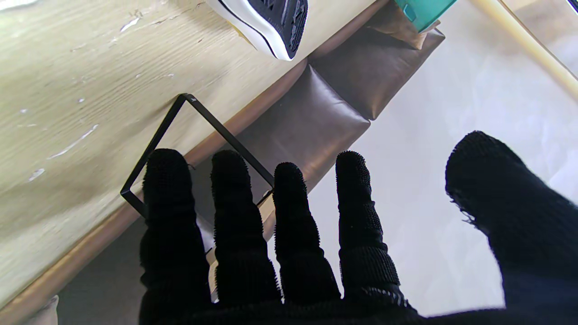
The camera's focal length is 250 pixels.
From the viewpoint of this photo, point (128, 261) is 0.402 metres away.
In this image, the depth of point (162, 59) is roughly 0.217 metres.
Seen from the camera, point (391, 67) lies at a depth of 0.601 metres.
